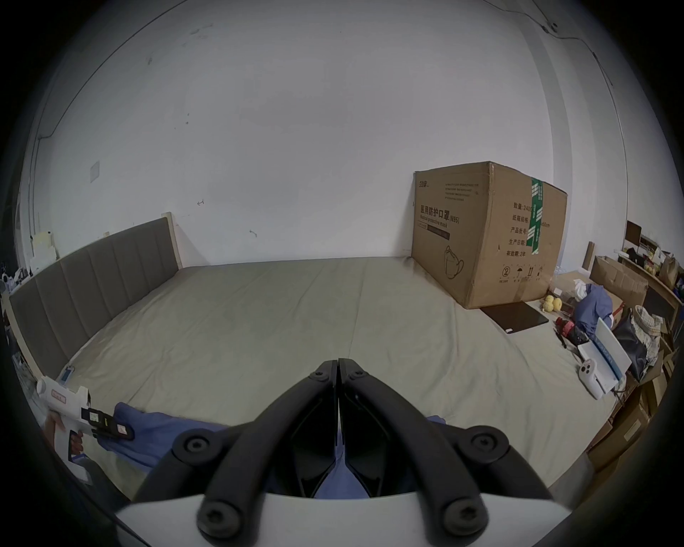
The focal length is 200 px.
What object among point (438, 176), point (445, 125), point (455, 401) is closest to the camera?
point (455, 401)

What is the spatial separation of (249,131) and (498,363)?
141.8 cm

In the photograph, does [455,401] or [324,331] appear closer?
[455,401]

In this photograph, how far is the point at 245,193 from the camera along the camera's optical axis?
38.61 inches

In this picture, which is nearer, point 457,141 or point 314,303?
point 314,303

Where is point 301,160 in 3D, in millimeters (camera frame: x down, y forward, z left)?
(-589, 936, 212)

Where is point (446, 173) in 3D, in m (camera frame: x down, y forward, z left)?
(-0.408, 0.692, -0.424)

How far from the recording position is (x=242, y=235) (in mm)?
1070

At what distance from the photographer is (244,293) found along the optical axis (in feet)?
2.472

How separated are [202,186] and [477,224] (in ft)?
4.461

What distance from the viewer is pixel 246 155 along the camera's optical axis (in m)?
0.898

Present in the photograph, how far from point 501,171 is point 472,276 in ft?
1.175

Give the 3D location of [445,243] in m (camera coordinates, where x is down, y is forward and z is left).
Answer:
(-0.127, 0.763, -0.429)

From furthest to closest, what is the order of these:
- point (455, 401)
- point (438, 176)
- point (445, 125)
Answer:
point (445, 125) → point (438, 176) → point (455, 401)

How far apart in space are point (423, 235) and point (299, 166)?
2.423 feet

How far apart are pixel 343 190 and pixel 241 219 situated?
0.590m

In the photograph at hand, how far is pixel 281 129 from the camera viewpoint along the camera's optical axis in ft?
2.810

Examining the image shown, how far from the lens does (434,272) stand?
871mm

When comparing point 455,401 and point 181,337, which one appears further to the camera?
point 181,337

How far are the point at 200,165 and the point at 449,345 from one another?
1.444 metres

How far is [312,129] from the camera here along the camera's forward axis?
86.9 cm

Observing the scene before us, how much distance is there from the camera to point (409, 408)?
0.061 metres

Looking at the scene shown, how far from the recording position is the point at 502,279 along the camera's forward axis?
0.578 metres
